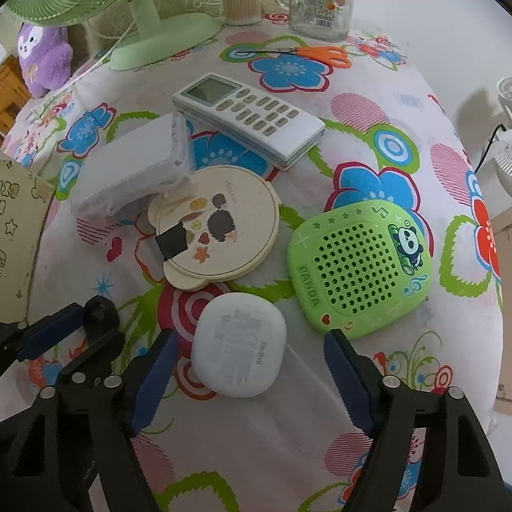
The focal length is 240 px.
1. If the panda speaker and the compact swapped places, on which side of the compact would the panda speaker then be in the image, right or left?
Left.
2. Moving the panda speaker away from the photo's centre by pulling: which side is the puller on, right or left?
Right.
